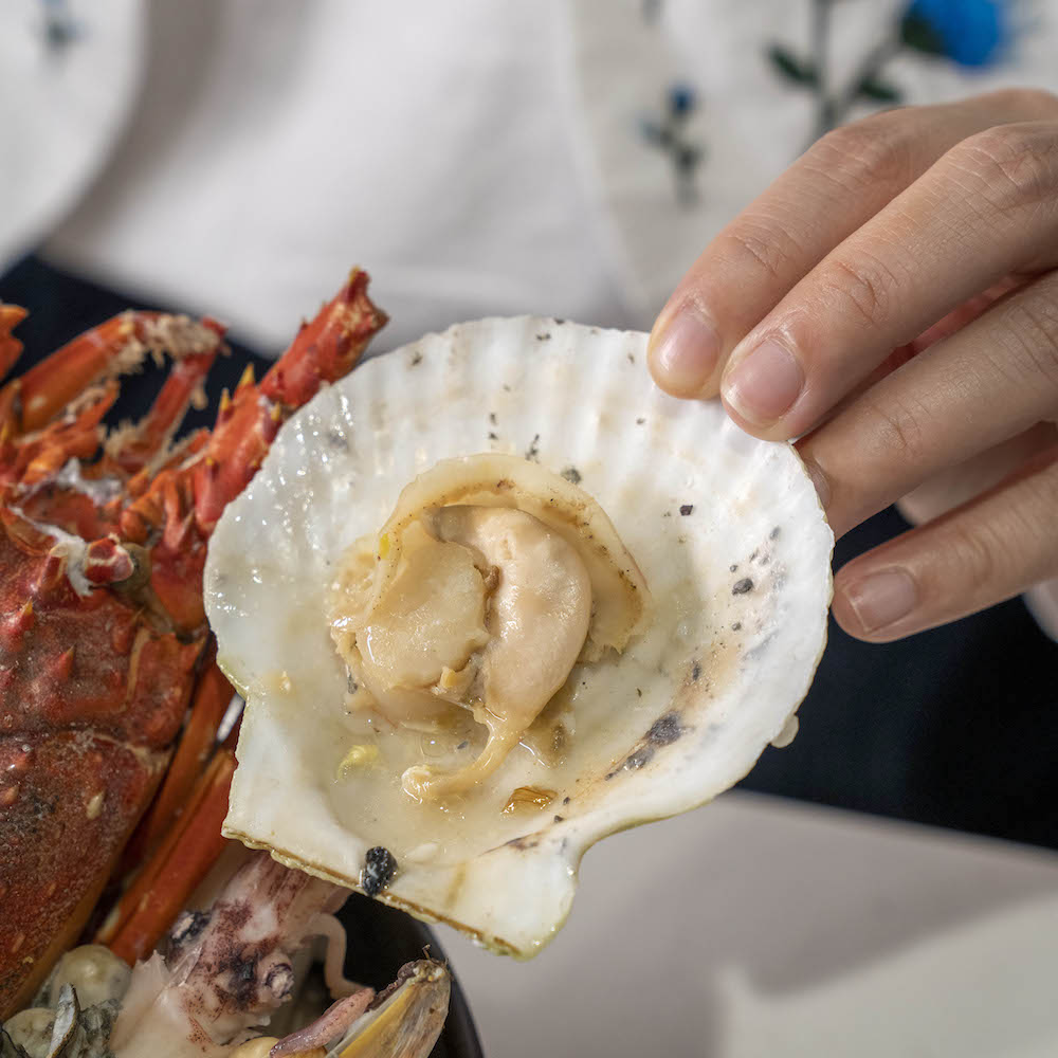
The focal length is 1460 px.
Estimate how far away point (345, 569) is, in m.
0.230
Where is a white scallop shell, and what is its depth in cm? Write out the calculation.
Position in the image: (624, 709)
Edges: (233, 788), (788, 450)
Apparent size = √((788 − 233)² + (788 − 450)²) = 650 px
True size ≈ 9.8 cm
Depth = focal length × true size ÷ apparent size = 1460 × 9.8 ÷ 650 = 22.0 cm
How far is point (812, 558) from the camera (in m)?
0.207
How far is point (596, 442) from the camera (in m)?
0.234
